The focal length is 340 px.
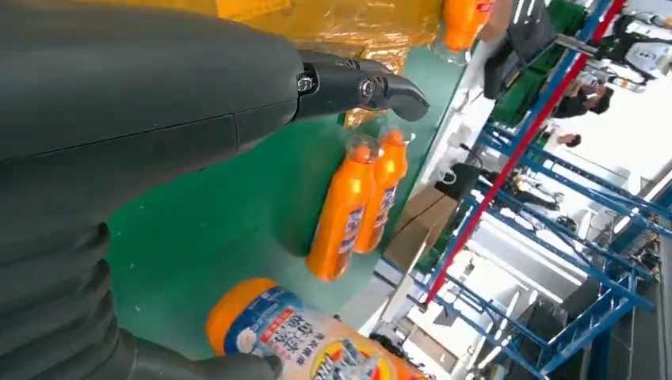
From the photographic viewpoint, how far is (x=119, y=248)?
30.3 centimetres

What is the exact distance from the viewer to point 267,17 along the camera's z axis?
0.30 meters

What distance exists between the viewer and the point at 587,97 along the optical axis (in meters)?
3.33
